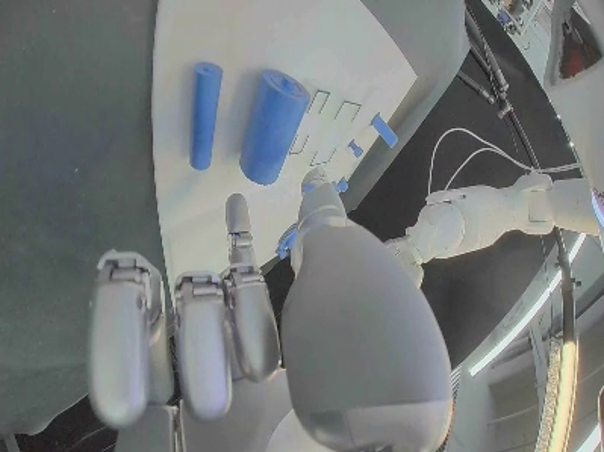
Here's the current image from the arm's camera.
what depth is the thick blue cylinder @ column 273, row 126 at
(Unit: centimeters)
about 11.2 cm
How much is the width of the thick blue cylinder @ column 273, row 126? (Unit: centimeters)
about 3.0 cm
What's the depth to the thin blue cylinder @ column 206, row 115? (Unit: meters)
about 0.090 m
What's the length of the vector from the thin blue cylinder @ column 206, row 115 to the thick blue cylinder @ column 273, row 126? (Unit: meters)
about 0.039 m
